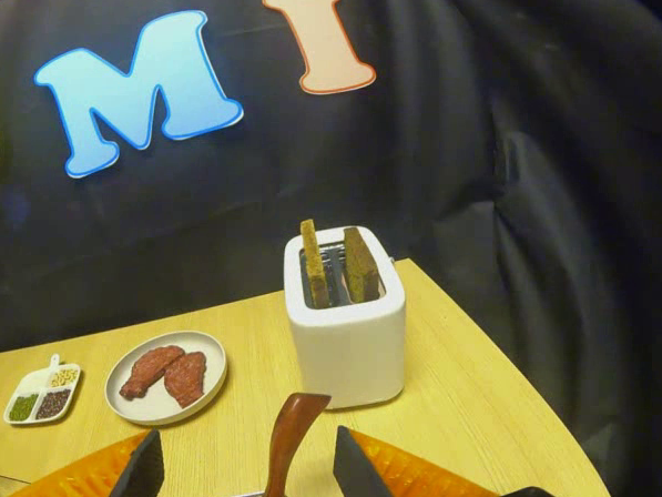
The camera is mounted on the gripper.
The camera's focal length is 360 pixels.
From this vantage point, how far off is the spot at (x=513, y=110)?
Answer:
717 millimetres
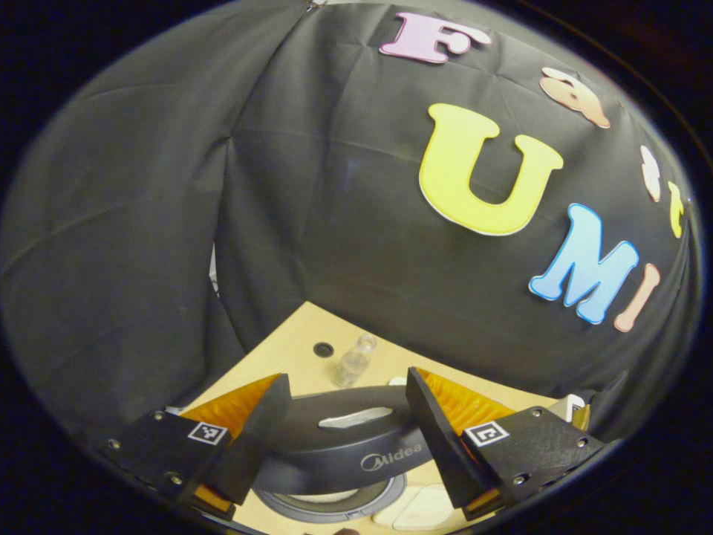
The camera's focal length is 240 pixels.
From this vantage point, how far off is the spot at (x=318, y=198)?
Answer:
611 millimetres
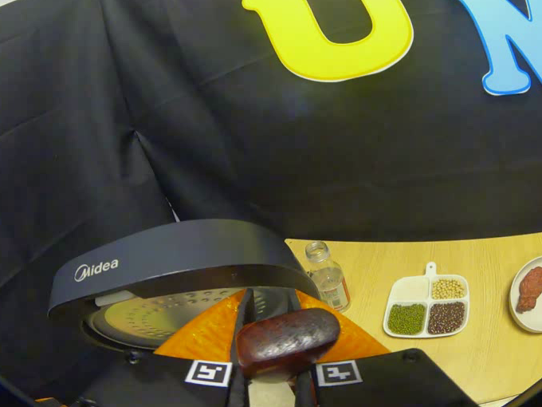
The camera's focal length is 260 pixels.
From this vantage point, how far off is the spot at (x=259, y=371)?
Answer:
68 millimetres
